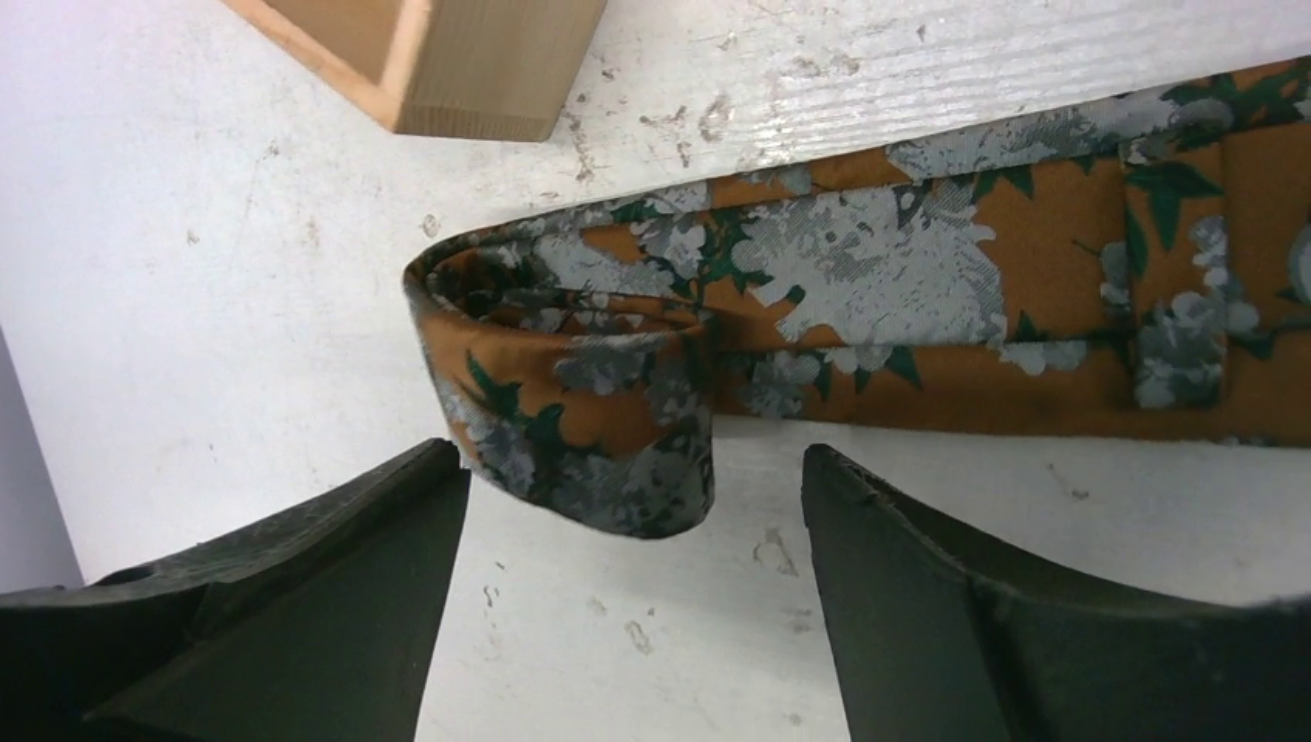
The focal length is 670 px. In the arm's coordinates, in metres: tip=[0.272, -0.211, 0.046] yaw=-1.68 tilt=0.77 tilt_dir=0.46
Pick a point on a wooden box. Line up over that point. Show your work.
Wooden box: pixel (456, 68)
Where the gripper would land: (628, 455)
Gap right in the image ≈ -0.037 m
Gap up in the image ≈ 0.081 m
Image right, in the arm's axes = (cos(yaw), sin(yaw)) = (cos(-1.68), sin(-1.68)) = (-0.109, -0.994)
Image up, in the arm's axes = (-sin(yaw), cos(yaw)) = (0.994, -0.109)
Move = gap right × image right + gap up × image up = -0.037 × (-0.109, -0.994) + 0.081 × (0.994, -0.109) = (0.085, 0.028) m
Goal = tip + move = (0.272, -0.211) + (0.085, 0.028) = (0.357, -0.183) m
Length of the move = √(0.085² + 0.028²) = 0.089 m
Already lined up (within 0.02 m)? 0.089 ≥ 0.02, so no
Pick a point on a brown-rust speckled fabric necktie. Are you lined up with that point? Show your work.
Brown-rust speckled fabric necktie: pixel (1030, 274)
Where the gripper would land: (628, 455)
Gap right in the image ≈ 0.074 m
Gap up in the image ≈ 0.042 m
Image right, in the arm's axes = (cos(yaw), sin(yaw)) = (cos(-1.68), sin(-1.68)) = (-0.109, -0.994)
Image up, in the arm's axes = (-sin(yaw), cos(yaw)) = (0.994, -0.109)
Move = gap right × image right + gap up × image up = 0.074 × (-0.109, -0.994) + 0.042 × (0.994, -0.109) = (0.034, -0.078) m
Goal = tip + move = (0.272, -0.211) + (0.034, -0.078) = (0.306, -0.289) m
Length of the move = √(0.034² + (-0.078)²) = 0.085 m
Lined up (within 0.02 m)? 0.085 ≥ 0.02, so no
